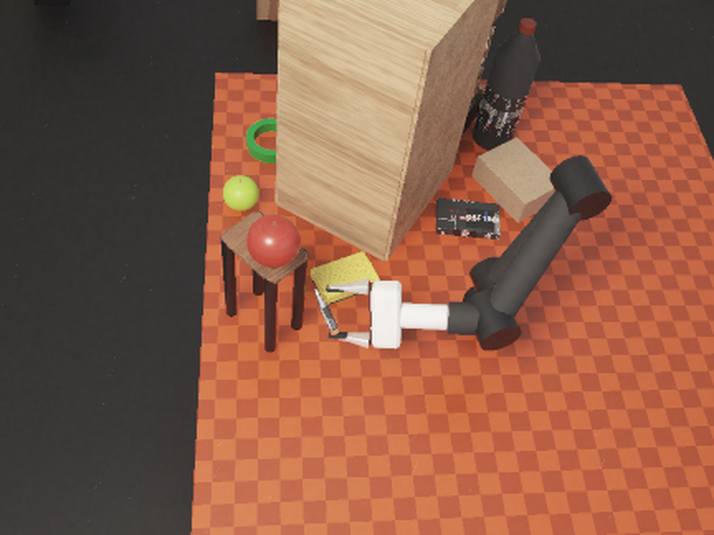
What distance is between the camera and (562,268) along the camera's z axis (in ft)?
5.275

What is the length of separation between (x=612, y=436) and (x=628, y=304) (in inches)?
11.21

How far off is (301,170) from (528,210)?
0.470 metres

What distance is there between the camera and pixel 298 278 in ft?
4.387

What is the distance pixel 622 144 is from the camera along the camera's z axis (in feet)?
5.979

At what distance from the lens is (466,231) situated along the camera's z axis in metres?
1.617

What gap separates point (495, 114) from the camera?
5.544 ft

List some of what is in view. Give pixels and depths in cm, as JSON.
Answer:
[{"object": "sponge", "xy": [342, 274], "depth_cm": 151.8}]

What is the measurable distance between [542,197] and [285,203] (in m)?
0.516

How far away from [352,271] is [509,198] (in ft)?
1.210

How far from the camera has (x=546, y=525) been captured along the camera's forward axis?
4.303 ft

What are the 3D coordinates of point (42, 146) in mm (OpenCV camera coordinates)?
(-1023, -397, 2669)

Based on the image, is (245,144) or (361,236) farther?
(245,144)

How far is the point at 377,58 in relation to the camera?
1.215m

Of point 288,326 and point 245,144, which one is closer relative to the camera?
point 288,326

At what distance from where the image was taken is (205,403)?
1377mm

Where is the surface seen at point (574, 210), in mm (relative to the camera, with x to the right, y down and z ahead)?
(332, -88, 1250)
